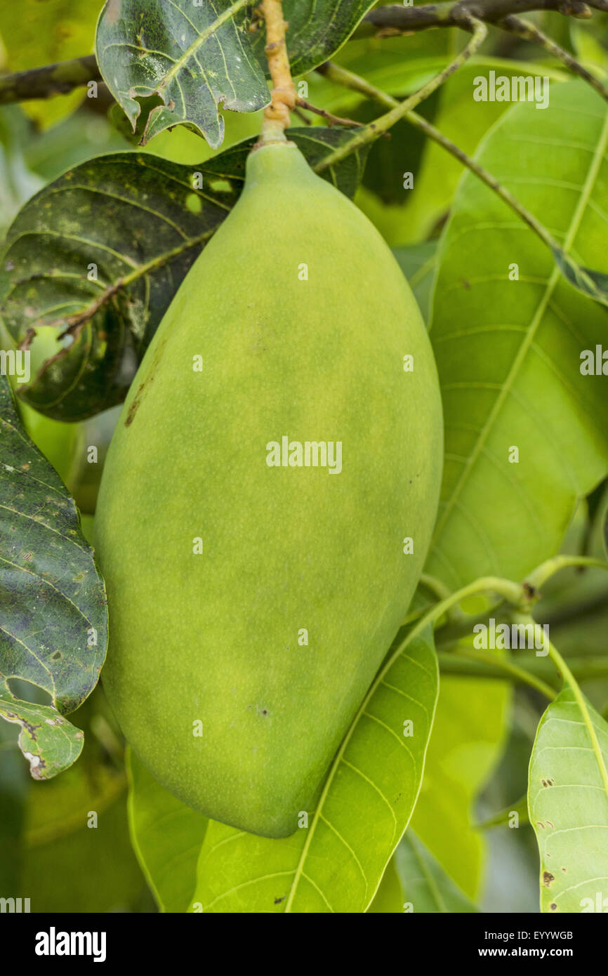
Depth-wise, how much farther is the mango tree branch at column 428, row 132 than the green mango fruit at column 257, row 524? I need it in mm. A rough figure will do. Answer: 65 millimeters
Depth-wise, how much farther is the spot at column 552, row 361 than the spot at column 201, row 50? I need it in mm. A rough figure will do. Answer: 70 millimeters
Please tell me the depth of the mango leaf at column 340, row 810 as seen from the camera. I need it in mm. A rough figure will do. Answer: 311 millimeters
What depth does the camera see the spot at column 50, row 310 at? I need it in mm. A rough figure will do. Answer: 336 millimeters
